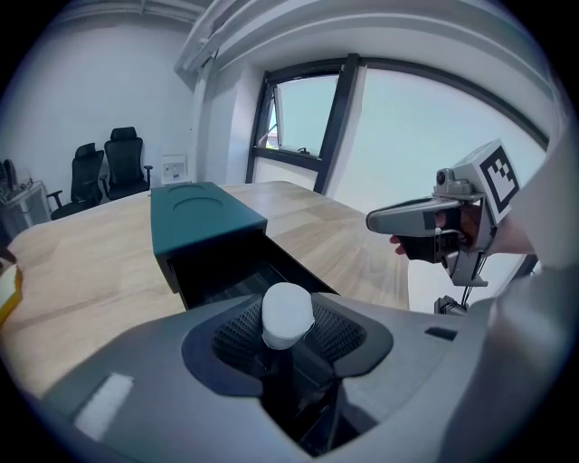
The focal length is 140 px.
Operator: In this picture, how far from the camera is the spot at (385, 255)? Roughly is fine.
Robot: 32 cm
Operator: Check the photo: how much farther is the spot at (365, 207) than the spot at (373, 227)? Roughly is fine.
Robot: 77 cm
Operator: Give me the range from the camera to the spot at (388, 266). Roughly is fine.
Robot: 28 cm
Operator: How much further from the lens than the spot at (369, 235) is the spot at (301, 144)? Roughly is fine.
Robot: 93 cm
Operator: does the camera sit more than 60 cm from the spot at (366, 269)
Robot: Nope
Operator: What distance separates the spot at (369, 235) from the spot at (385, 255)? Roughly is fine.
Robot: 10 cm
